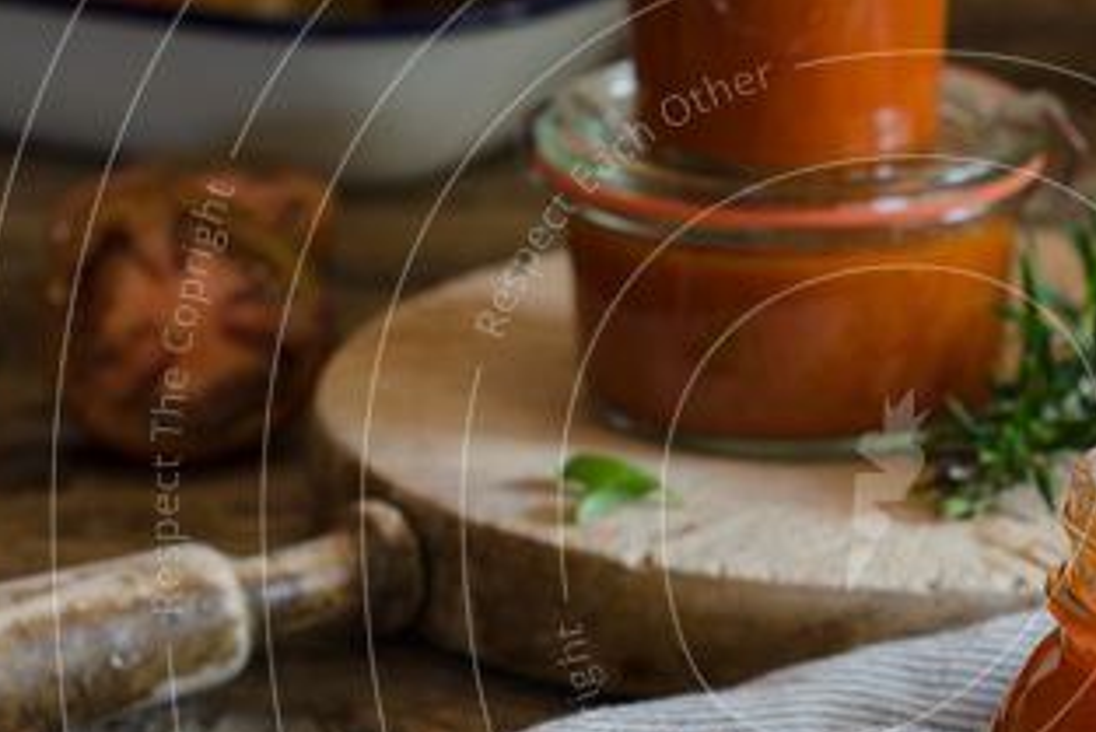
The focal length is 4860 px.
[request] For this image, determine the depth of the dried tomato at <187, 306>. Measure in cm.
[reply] Approximately 103 cm
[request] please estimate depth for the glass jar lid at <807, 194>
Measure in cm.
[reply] Approximately 97 cm
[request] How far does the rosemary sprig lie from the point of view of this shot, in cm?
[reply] Approximately 100 cm
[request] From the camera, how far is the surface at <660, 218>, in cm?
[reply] Approximately 97 cm
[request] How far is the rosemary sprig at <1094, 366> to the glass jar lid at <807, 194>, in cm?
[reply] Approximately 7 cm
